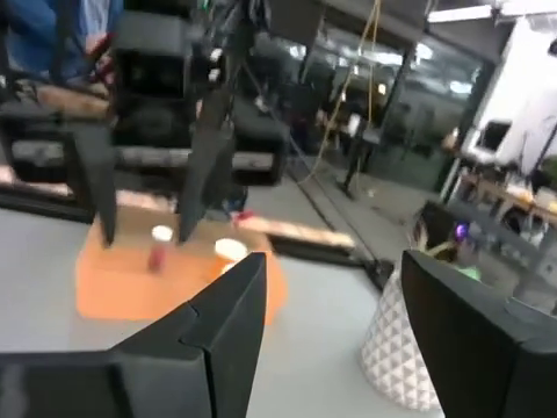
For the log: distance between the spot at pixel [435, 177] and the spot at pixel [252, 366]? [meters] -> 5.33 metres
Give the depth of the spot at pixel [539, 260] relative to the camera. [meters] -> 2.76 metres
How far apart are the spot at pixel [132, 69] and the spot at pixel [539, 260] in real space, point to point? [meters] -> 3.32 metres
